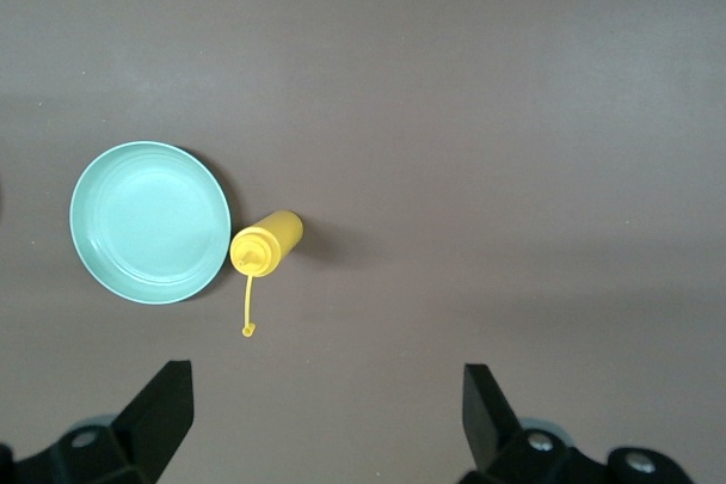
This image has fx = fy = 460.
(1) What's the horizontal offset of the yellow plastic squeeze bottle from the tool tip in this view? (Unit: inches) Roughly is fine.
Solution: left: 3
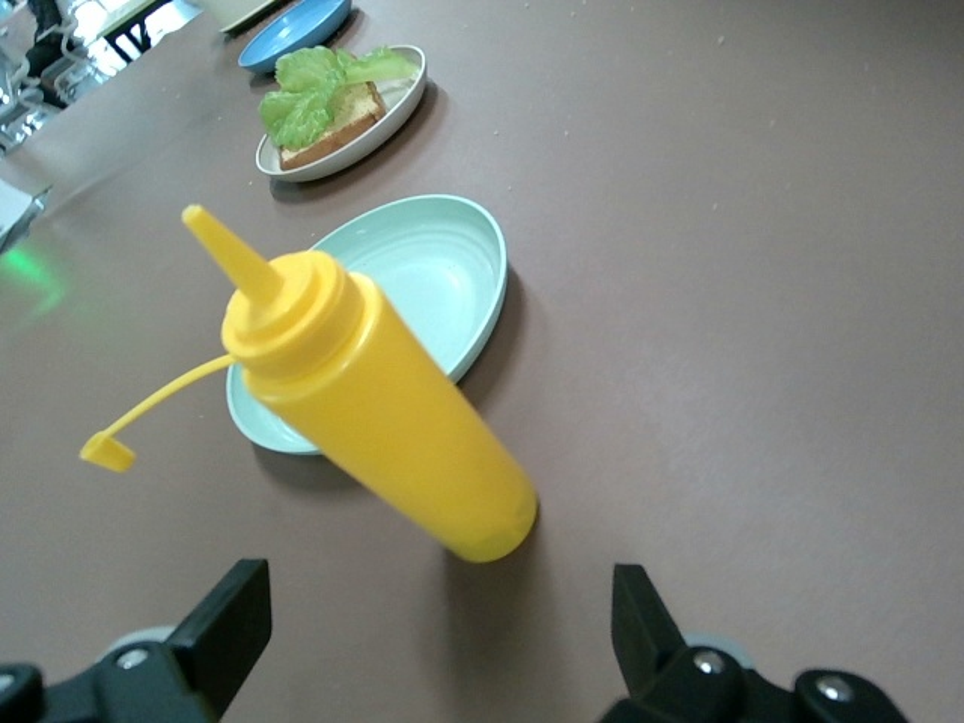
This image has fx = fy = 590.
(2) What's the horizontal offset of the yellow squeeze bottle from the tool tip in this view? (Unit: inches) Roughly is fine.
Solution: left: 1
